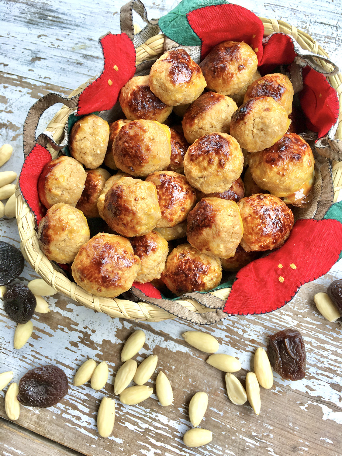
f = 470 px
Give your best guess for how wide the blanched almond at x=253, y=392 is. Approximately 0.3 in.
Could you tell me the width of the dark dried fruit at x=288, y=354? Around 0.8 in, I'd say.
Width of the scattered almond at x=263, y=368 please. About 0.4 in across.
Whats the length of the blanched almond at x=253, y=392 About 1.0 in, I think.
